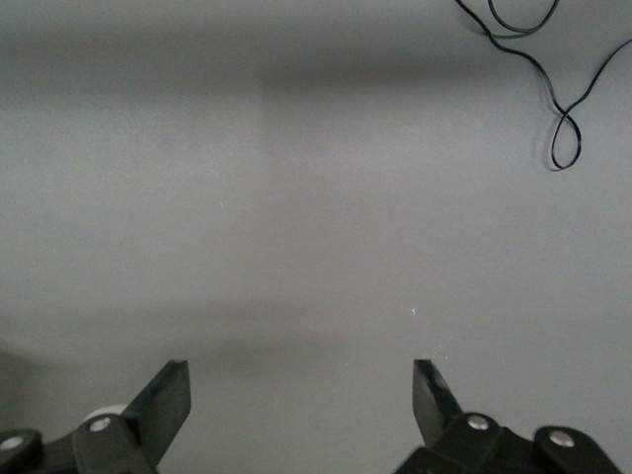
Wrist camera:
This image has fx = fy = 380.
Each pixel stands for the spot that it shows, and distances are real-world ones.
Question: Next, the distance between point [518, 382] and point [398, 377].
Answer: That's roughly 17.6 cm.

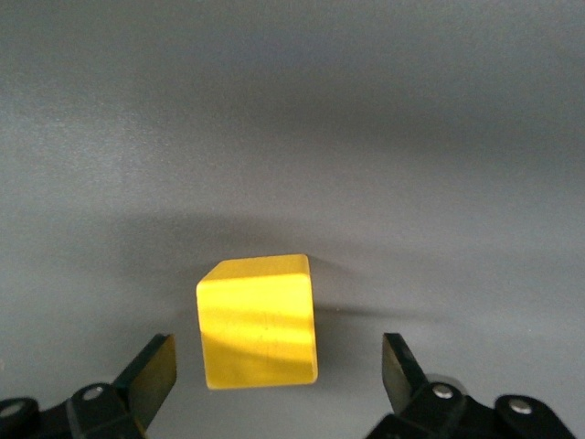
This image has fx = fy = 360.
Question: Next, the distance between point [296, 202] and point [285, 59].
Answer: That's roughly 7.8 cm.

